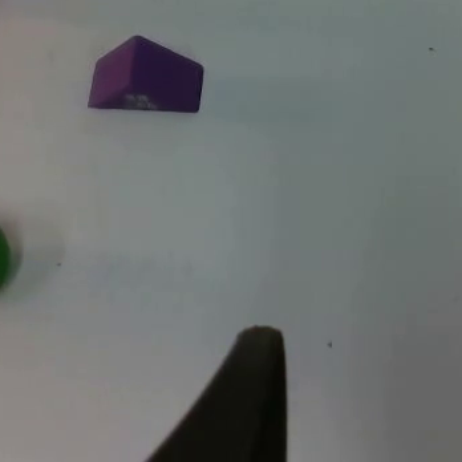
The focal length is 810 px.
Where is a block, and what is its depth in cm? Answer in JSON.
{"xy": [140, 76], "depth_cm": 40.7}
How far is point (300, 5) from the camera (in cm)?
45.7
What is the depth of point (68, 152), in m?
0.423
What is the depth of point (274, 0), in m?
0.459
